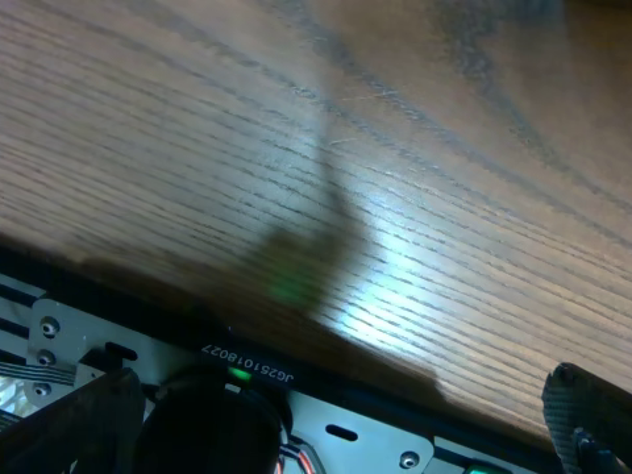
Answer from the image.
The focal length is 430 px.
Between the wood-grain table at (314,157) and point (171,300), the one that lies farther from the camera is point (171,300).
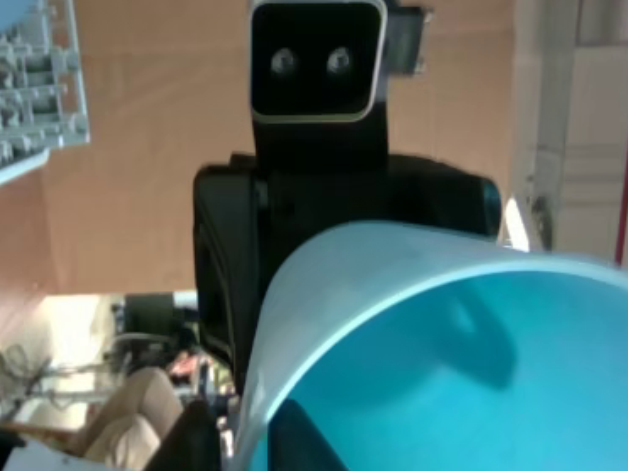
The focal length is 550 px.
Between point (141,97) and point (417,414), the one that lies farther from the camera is point (141,97).
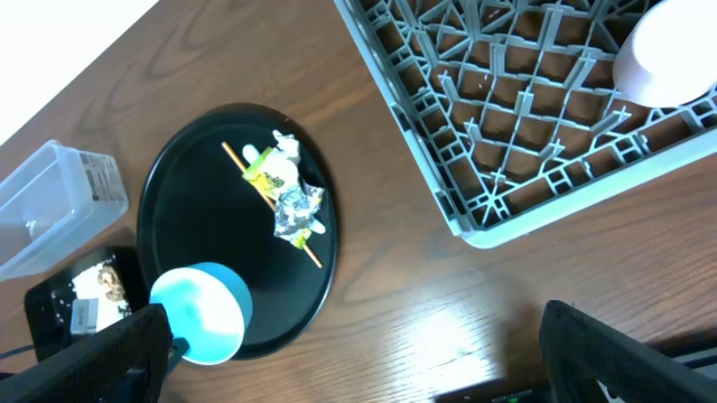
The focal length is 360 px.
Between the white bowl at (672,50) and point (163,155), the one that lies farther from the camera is point (163,155).
